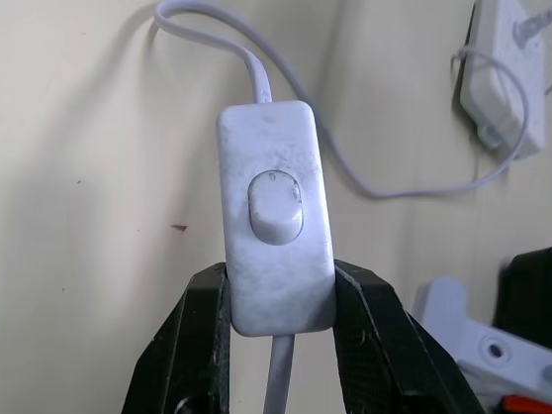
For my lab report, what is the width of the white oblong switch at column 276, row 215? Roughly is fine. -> 1cm.
